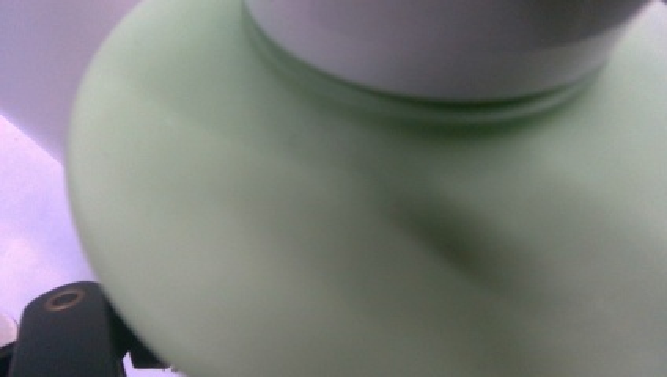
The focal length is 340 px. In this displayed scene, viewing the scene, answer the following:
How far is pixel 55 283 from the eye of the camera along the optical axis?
22.7 cm

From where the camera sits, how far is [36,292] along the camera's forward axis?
0.734ft

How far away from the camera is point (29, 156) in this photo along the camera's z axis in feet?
0.93

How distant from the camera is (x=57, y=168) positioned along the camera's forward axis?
27.8cm

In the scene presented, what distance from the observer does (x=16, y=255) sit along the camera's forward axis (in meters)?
0.24

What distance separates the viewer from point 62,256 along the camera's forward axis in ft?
0.78

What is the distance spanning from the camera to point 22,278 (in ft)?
0.75

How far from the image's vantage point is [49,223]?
0.25 metres

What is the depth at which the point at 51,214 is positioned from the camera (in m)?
0.26
